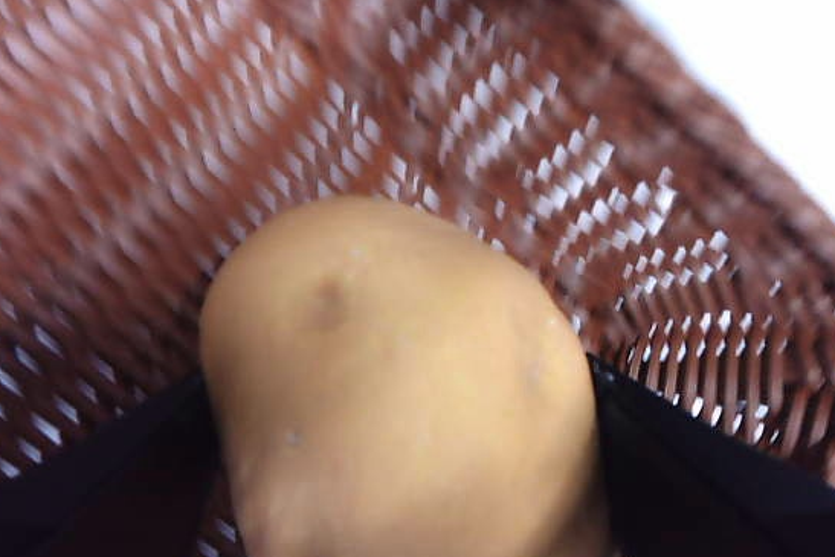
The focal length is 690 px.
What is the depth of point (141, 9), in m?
0.19
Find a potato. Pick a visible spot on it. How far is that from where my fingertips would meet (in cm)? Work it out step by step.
Where the fingertips would meet: pixel (403, 379), depth: about 13.3 cm
Potato: pixel (397, 376), depth: about 8.5 cm
Ahead = object depth - fingertip depth = 8.5 - 13.3 = -4.8 cm
Right of the fingertips: about -0.1 cm
Down from the fingertips: about -1.0 cm
Total distance = sqrt(ahead^2 + right^2 + down^2) = sqrt((-4.8)^2 + (-0.1)^2 + (-1.0)^2) = 4.9 cm
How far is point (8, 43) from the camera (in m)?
0.18
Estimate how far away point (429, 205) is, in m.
0.20
